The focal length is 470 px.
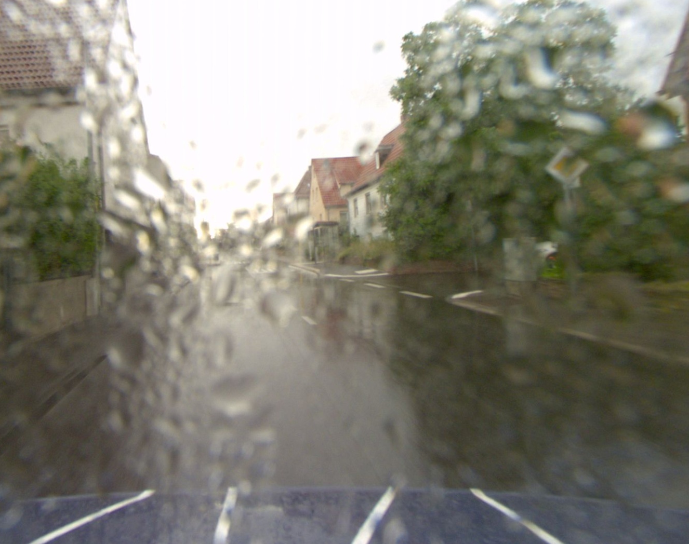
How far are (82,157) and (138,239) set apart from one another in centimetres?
587

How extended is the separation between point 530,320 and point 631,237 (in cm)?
212

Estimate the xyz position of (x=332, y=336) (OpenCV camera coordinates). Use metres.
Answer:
(-0.33, 1.14, 8.72)

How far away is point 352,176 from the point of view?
147ft

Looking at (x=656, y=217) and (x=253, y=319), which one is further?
(x=253, y=319)

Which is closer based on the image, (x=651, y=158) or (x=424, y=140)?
(x=651, y=158)

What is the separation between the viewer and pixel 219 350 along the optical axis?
7384 mm

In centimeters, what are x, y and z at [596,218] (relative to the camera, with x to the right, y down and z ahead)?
(433, -101, 987)

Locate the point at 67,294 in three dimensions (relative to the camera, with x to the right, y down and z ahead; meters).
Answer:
(-5.54, 0.46, 8.45)

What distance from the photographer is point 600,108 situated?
24.5m

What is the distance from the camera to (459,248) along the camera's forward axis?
20591 millimetres

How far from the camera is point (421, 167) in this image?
2143 cm

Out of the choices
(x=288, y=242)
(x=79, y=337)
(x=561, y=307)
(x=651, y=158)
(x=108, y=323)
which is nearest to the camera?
(x=79, y=337)

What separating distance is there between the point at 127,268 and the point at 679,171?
1989cm

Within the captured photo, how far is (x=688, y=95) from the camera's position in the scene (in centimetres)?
1056

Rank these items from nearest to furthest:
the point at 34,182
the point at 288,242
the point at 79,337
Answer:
the point at 34,182, the point at 79,337, the point at 288,242

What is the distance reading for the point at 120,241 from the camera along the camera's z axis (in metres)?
13.6

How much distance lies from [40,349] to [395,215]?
16.1 meters

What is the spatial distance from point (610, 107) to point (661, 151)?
2.78 meters

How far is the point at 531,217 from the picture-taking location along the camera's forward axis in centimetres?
2010

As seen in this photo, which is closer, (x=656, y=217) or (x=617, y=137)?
(x=656, y=217)

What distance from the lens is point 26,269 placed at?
6.66 m

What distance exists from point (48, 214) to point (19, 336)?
218cm
